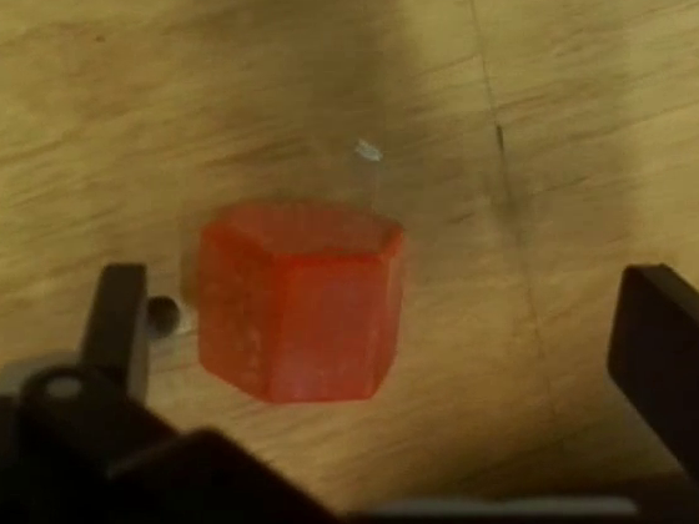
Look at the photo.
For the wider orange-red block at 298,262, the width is 37mm.
